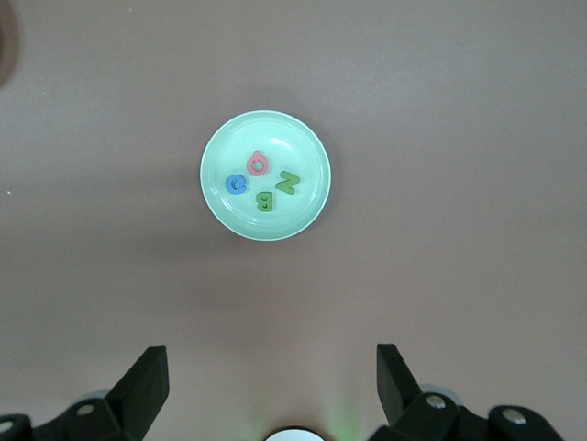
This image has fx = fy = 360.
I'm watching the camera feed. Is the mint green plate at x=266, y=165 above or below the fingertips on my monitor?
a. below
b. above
b
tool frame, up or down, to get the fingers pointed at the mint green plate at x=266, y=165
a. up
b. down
a
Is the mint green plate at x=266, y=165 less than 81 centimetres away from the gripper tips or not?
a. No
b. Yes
b
